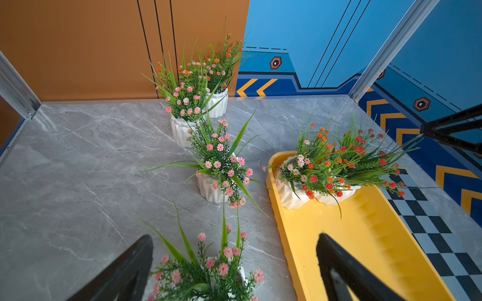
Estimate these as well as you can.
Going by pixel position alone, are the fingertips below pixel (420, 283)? No
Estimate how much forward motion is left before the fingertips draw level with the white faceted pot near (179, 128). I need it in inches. 12.6 inches
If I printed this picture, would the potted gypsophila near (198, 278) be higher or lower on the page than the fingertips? Lower
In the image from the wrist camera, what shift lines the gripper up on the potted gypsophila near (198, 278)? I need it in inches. 1.7 inches to the left / 5.0 inches down
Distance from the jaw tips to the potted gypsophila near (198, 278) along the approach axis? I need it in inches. 1.9 inches
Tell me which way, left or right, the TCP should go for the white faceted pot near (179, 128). Left
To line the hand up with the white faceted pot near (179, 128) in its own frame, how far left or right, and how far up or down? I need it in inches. 5.3 inches to the left / 2.2 inches down
